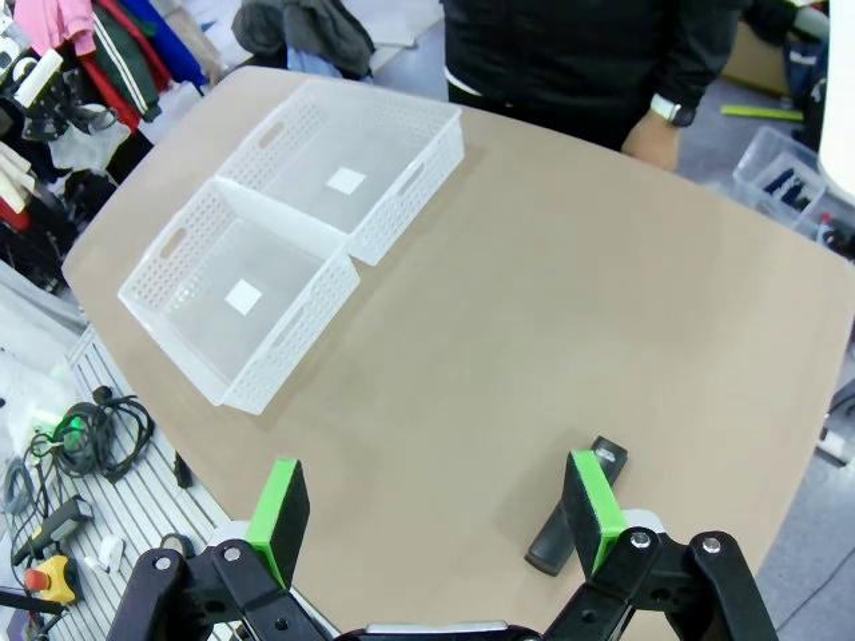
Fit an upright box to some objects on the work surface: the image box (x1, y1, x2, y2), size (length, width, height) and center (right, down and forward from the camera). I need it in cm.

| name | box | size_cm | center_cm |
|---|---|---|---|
| white plastic basket | [119, 178, 359, 414] | [29.7, 22.6, 7.4] | [-24.4, -4.4, 56.3] |

